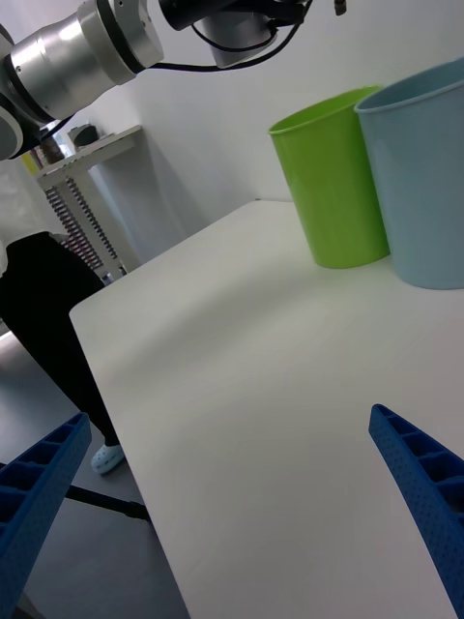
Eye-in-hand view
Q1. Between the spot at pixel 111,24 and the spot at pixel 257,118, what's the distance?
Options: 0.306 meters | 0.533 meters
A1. 0.533 meters

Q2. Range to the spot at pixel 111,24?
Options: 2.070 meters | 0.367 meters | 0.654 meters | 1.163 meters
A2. 0.367 meters

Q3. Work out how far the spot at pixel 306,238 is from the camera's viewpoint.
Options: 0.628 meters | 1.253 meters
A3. 0.628 meters

